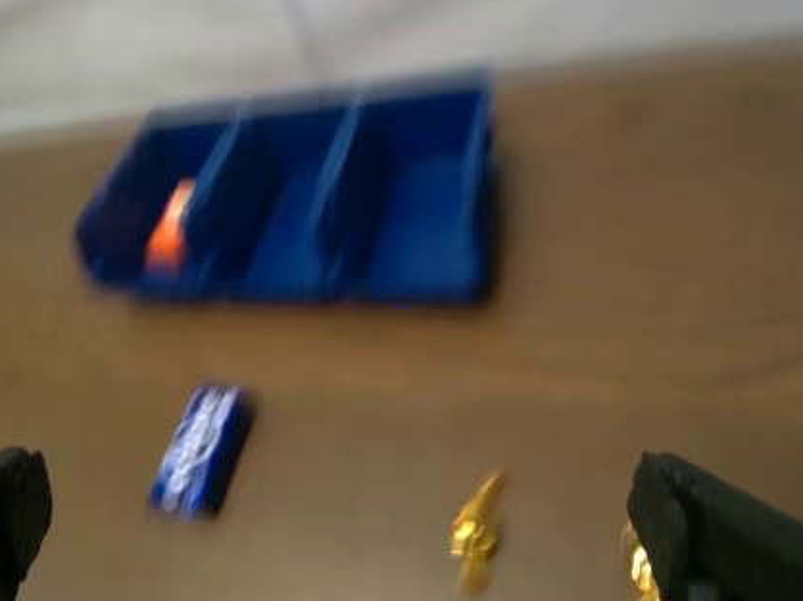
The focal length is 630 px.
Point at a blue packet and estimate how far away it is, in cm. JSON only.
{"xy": [216, 425], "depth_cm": 36.9}
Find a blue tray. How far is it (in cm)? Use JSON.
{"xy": [342, 210], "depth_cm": 40.8}
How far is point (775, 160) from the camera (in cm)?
41.7
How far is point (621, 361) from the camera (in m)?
0.352
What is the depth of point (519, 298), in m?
0.401
